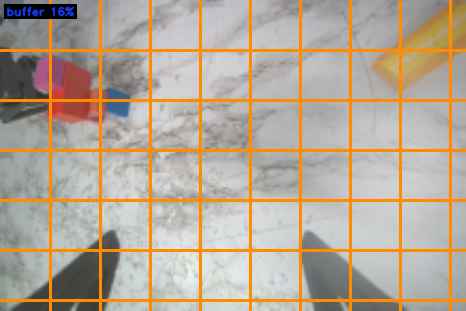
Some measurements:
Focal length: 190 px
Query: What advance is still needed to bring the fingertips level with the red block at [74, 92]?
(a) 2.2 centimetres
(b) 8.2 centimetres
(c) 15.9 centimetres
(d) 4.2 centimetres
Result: c
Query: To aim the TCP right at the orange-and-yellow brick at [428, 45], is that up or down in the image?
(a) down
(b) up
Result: b
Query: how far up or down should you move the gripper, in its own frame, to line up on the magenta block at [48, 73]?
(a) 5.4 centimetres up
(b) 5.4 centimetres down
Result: a
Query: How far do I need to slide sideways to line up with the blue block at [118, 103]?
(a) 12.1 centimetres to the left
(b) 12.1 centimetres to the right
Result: a
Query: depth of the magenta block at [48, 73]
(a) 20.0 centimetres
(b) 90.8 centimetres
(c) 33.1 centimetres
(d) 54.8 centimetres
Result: a
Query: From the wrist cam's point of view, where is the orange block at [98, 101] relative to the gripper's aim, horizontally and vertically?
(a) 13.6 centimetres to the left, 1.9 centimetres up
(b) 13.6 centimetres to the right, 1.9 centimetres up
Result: a
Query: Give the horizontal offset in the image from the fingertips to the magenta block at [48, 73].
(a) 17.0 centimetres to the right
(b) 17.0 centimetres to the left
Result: b
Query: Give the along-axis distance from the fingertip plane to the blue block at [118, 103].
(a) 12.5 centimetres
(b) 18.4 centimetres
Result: b
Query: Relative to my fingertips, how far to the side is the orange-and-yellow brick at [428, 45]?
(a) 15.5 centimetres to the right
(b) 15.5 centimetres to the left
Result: a
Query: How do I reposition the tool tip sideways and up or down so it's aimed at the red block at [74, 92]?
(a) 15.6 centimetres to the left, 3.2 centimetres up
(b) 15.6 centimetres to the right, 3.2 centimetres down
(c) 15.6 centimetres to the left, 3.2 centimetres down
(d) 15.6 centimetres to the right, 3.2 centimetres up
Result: a
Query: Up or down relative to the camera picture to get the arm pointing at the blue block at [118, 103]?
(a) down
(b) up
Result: b
